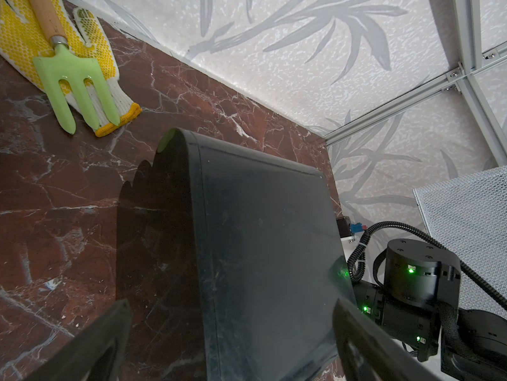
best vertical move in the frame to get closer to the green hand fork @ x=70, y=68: up
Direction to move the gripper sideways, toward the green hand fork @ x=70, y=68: left.
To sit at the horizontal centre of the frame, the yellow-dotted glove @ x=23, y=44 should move right.
